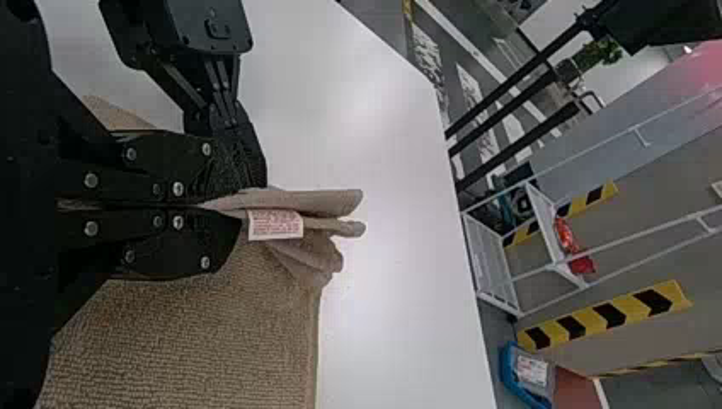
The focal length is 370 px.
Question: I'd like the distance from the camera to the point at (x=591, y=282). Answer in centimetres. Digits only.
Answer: 181.9

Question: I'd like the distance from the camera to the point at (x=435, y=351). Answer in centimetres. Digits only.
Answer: 38.5

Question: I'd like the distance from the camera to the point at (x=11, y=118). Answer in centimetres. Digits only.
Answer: 10.0

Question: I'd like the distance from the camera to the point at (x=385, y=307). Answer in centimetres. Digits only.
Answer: 37.6

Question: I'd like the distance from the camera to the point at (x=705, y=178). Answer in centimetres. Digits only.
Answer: 168.7

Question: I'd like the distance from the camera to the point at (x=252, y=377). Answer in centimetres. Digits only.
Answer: 24.2

